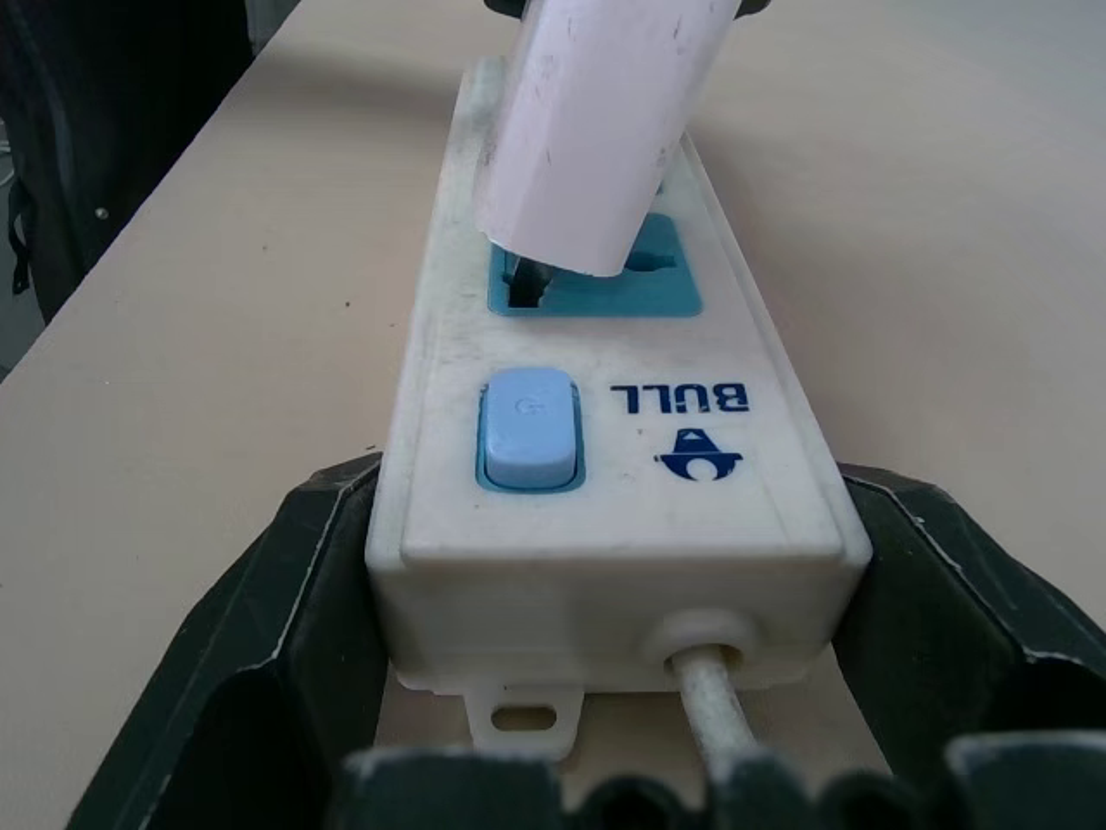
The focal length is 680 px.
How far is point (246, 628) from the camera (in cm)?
6.1
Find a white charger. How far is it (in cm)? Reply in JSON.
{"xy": [588, 123], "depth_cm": 8.2}
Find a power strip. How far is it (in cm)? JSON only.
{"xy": [609, 453], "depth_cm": 8.2}
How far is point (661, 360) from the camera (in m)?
0.094
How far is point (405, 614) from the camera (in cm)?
7.5
